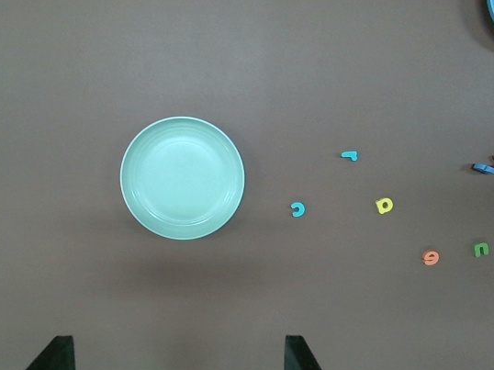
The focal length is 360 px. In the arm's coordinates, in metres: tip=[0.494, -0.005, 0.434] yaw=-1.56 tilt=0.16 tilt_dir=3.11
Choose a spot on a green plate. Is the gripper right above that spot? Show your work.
Green plate: pixel (183, 174)
Where the gripper would land: (198, 181)
Offset right in the image ≈ -0.025 m
Offset up in the image ≈ 0.011 m
Image right, in the arm's axes = (cos(yaw), sin(yaw)) = (cos(-1.56), sin(-1.56)) = (0.011, -1.000)
Image up, in the arm's axes = (-sin(yaw), cos(yaw)) = (1.000, 0.011)
Move = offset right × image right + offset up × image up = -0.025 × (0.011, -1.000) + 0.011 × (1.000, 0.011) = (0.011, 0.025) m
New position = tip + move = (0.494, -0.005) + (0.011, 0.025) = (0.505, 0.020) m
Length of the move = √(0.011² + 0.025²) = 0.027 m
Lined up (within 0.02 m)? 0.027 ≥ 0.02, so no
